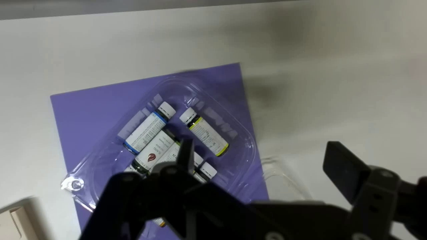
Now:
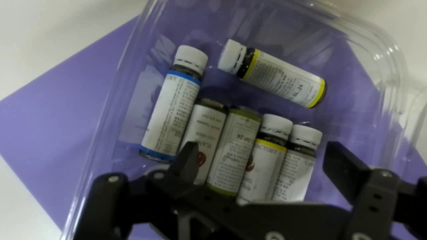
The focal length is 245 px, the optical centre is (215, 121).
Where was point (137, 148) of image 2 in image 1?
[122, 141]
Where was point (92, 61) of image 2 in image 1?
[119, 91]
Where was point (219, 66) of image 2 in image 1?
[180, 117]
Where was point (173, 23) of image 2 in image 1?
[167, 88]
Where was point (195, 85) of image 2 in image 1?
[163, 123]
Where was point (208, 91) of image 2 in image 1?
[170, 127]
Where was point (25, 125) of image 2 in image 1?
[74, 109]
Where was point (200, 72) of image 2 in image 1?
[169, 117]
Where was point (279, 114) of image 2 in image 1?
[201, 153]
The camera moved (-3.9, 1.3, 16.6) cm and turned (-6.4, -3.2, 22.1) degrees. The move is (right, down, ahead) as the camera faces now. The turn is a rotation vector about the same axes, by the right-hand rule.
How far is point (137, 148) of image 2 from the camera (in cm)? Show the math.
Match in image 1: (122, 141)
Lens distortion: small
Without the rotation = (122, 141) rotated by (6.4, 3.2, -22.1) degrees = (147, 144)
Disparity in x = 147 − 137 = 10 px
Pixels from centre = 147 − 215 = -68 px
Depth = (focal length × move right − pixels from centre × move ahead) / disparity = (245 × (-3.9) − (-68) × 16.6) / 10 = (-955.5 − (-1128.8)) / 10 = 173.3 / 10 = 17.3 cm
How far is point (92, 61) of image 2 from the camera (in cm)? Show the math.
Match in image 1: (119, 91)
Lens distortion: small
Without the rotation = (119, 91) rotated by (6.4, 3.2, -22.1) degrees = (124, 100)
Disparity in y = 100 − 61 = 39 px
Pixels from centre = 100 − 121 = -21 px
Depth = (focal length × move down − pixels from centre × move ahead) / disparity = (245 × 1.3 − (-21) × 16.6) / 39 = (318.5 − (-348.6)) / 39 = 667.1 / 39 = 17.1 cm
